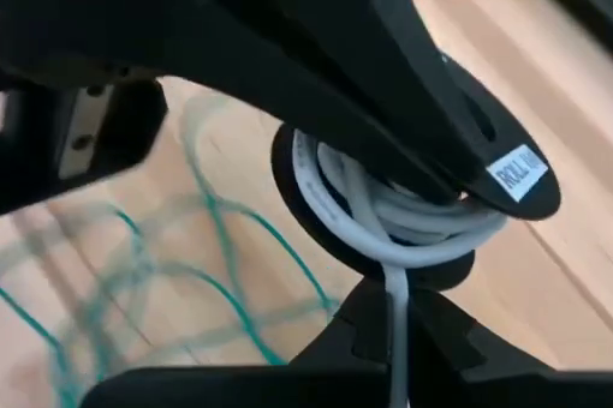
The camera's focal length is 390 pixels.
Lateral offset, tool tip to the black two-flanged spool at (436,277) in centimeters? Roughly is fine. Tell me briefly. 1cm right or so.
How far is the black two-flanged spool at (436,277) from where the picture was taken in centimeters? Roughly is fine. Tell me briefly. 10cm.
